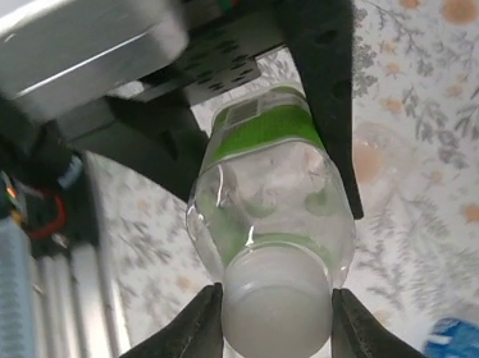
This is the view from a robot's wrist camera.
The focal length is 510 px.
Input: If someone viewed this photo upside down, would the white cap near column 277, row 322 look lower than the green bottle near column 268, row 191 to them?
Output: no
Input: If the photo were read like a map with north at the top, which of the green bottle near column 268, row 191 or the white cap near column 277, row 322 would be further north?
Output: the green bottle
